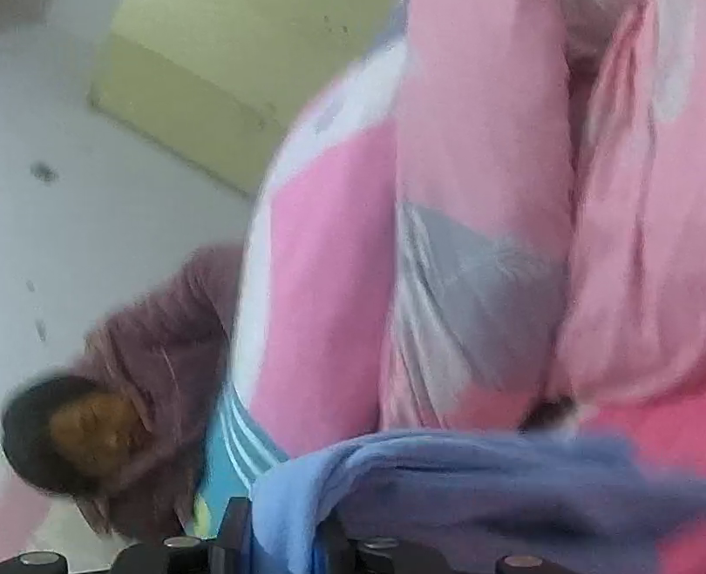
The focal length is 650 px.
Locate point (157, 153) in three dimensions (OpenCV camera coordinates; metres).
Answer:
(-0.720, -0.513, 2.329)

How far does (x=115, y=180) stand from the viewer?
214.9 cm

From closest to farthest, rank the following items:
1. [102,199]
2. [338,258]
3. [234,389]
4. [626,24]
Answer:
[626,24]
[338,258]
[234,389]
[102,199]

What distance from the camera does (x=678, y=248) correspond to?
0.406m

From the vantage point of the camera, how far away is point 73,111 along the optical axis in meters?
2.290

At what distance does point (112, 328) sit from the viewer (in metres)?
1.055

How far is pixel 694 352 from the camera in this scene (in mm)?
408

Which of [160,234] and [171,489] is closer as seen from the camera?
[171,489]

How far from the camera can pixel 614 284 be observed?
1.547ft

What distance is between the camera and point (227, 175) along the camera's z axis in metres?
2.255

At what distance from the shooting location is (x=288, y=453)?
65.1cm

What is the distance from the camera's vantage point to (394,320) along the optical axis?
1.895 ft

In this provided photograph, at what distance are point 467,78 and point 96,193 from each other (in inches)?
71.45

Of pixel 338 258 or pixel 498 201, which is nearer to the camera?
pixel 498 201

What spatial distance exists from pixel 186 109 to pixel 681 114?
77.91 inches

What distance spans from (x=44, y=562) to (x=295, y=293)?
57.1 centimetres

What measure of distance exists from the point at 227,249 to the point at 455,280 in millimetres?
619

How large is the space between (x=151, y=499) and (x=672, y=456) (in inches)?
33.87

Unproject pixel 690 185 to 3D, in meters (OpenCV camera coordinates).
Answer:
(0.230, -0.073, 0.396)

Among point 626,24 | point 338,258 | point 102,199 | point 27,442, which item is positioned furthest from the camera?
point 102,199

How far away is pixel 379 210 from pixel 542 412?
9.71 inches

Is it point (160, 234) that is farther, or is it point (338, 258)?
point (160, 234)

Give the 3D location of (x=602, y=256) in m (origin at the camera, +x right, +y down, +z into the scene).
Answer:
(0.196, -0.027, 0.483)
